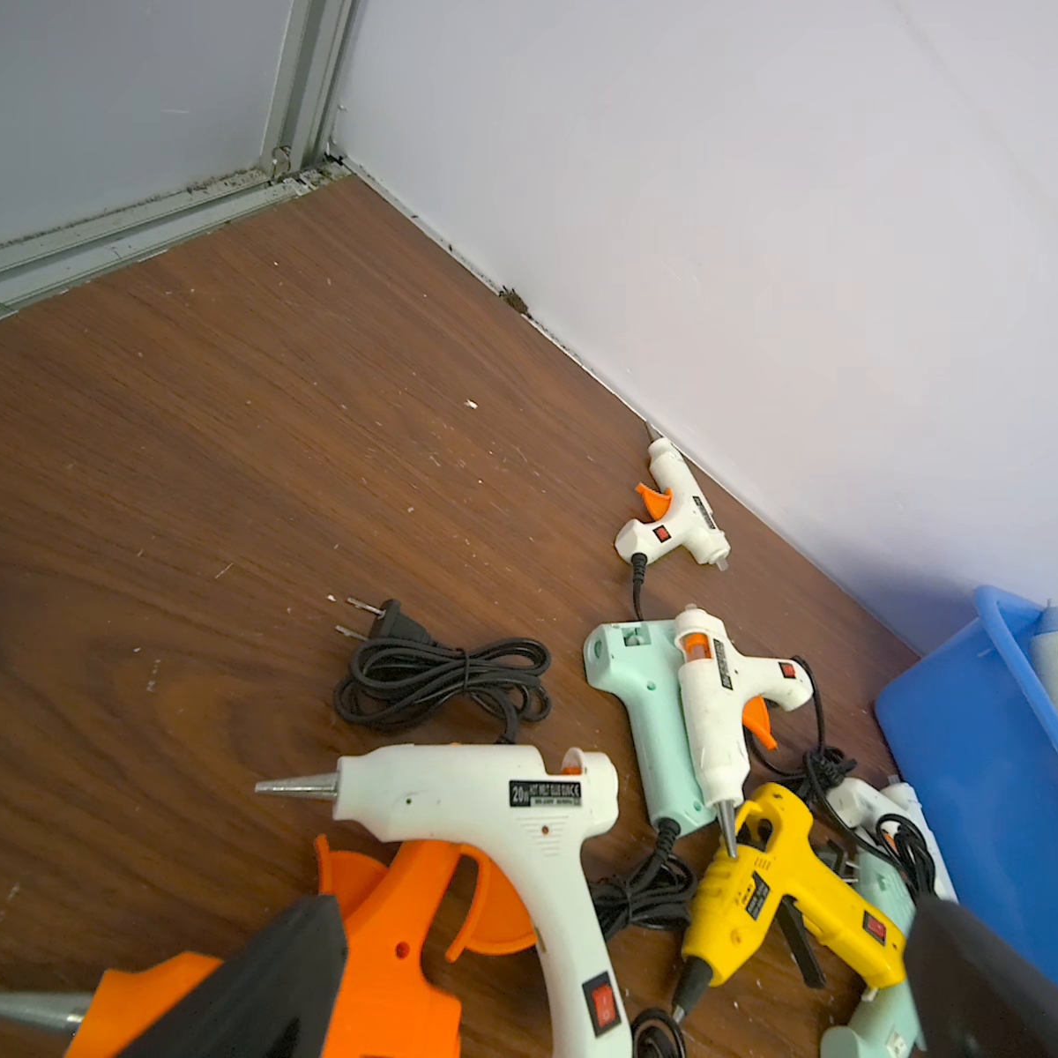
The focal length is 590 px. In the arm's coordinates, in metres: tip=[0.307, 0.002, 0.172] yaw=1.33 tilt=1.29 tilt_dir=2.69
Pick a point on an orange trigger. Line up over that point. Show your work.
Orange trigger: pixel (756, 714)
Spot straight below the gripper: (318, 1035)
Gap right in the picture ≈ 0.186 m
Gap up in the picture ≈ 0.150 m
Picture right, in the arm's axes = (cos(yaw), sin(yaw)) = (cos(1.33), sin(1.33)) = (0.238, 0.971)
Picture up, in the arm's axes = (-sin(yaw), cos(yaw)) = (-0.971, 0.238)
Move = gap right × picture right + gap up × picture up = 0.186 × (0.238, 0.971) + 0.150 × (-0.971, 0.238) = (-0.101, 0.216) m
Target = tip + move = (0.307, 0.002) + (-0.101, 0.216) = (0.206, 0.218) m
Distance to move = √((-0.101)² + 0.216²) = 0.238 m
Lined up before the move (within 0.02 m)? 0.238 ≥ 0.02, so no
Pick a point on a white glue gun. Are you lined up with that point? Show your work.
White glue gun: pixel (473, 795)
Spot straight below the gripper: (318, 1035)
Gap right in the picture ≈ 0.018 m
Gap up in the picture ≈ 0.059 m
Picture right, in the arm's axes = (cos(yaw), sin(yaw)) = (cos(1.33), sin(1.33)) = (0.238, 0.971)
Picture up, in the arm's axes = (-sin(yaw), cos(yaw)) = (-0.971, 0.238)
Move = gap right × picture right + gap up × picture up = 0.018 × (0.238, 0.971) + 0.059 × (-0.971, 0.238) = (-0.053, 0.032) m
Target = tip + move = (0.307, 0.002) + (-0.053, 0.032) = (0.254, 0.034) m
Distance to move = √((-0.053)² + 0.032²) = 0.062 m
Lined up (within 0.02 m)? 0.062 ≥ 0.02, so no
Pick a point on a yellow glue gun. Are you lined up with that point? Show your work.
Yellow glue gun: pixel (773, 883)
Spot straight below the gripper: (318, 1035)
Gap right in the picture ≈ 0.192 m
Gap up in the picture ≈ 0.069 m
Picture right, in the arm's axes = (cos(yaw), sin(yaw)) = (cos(1.33), sin(1.33)) = (0.238, 0.971)
Picture up, in the arm's axes = (-sin(yaw), cos(yaw)) = (-0.971, 0.238)
Move = gap right × picture right + gap up × picture up = 0.192 × (0.238, 0.971) + 0.069 × (-0.971, 0.238) = (-0.021, 0.203) m
Target = tip + move = (0.307, 0.002) + (-0.021, 0.203) = (0.286, 0.205) m
Distance to move = √((-0.021)² + 0.203²) = 0.204 m
Lined up (within 0.02 m)? 0.204 ≥ 0.02, so no
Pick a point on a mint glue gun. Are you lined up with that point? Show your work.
Mint glue gun: pixel (632, 659)
Spot straight below the gripper: (318, 1035)
Gap right in the picture ≈ 0.107 m
Gap up in the picture ≈ 0.162 m
Picture right, in the arm's axes = (cos(yaw), sin(yaw)) = (cos(1.33), sin(1.33)) = (0.238, 0.971)
Picture up, in the arm's axes = (-sin(yaw), cos(yaw)) = (-0.971, 0.238)
Move = gap right × picture right + gap up × picture up = 0.107 × (0.238, 0.971) + 0.162 × (-0.971, 0.238) = (-0.132, 0.142) m
Target = tip + move = (0.307, 0.002) + (-0.132, 0.142) = (0.175, 0.144) m
Distance to move = √((-0.132)² + 0.142²) = 0.194 m
Lined up (within 0.02 m)? 0.194 ≥ 0.02, so no
